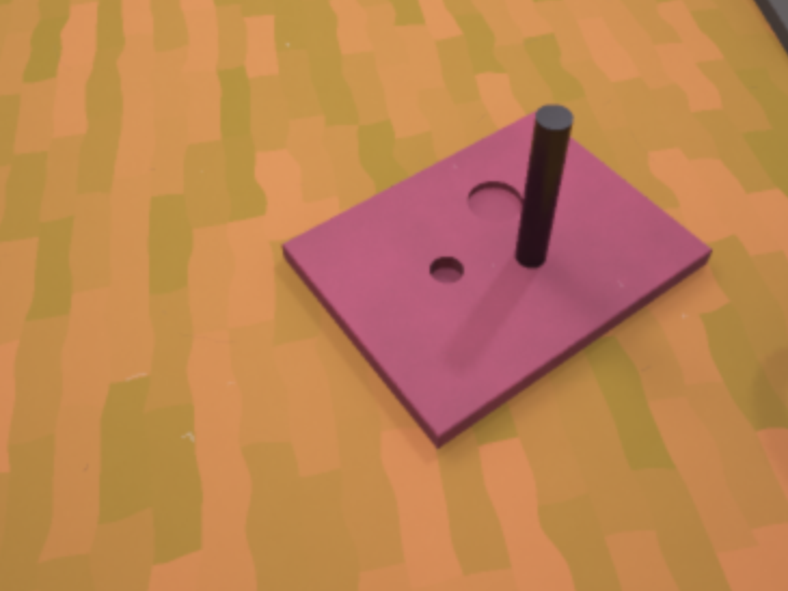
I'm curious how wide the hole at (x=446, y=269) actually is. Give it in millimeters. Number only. 12
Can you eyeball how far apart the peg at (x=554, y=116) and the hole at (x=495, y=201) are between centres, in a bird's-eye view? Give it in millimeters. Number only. 28
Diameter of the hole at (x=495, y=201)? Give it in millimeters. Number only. 21
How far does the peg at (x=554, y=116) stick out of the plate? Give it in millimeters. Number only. 65
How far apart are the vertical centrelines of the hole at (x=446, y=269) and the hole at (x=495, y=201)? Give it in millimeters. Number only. 37
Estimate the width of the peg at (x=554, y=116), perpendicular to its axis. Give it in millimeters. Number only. 11
